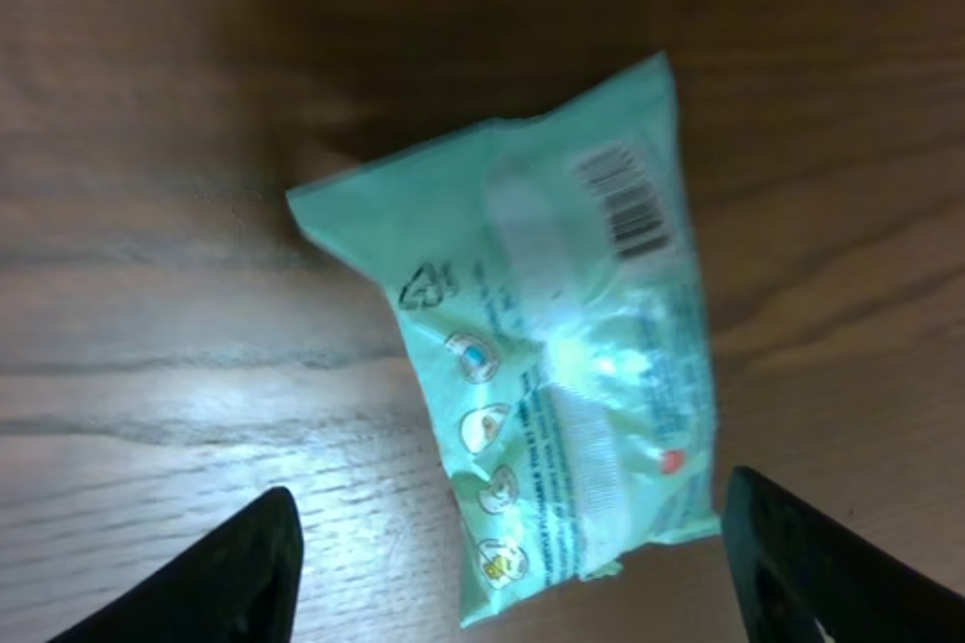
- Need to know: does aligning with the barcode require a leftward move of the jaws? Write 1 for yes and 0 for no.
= 0
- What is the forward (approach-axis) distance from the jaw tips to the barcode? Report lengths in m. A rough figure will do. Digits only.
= 0.05
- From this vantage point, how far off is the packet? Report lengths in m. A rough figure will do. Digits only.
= 0.12
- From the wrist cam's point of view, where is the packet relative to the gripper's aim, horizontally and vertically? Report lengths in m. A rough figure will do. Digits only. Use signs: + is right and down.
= 0.00, -0.04
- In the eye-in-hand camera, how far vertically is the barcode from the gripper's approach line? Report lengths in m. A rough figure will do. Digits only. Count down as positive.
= -0.05
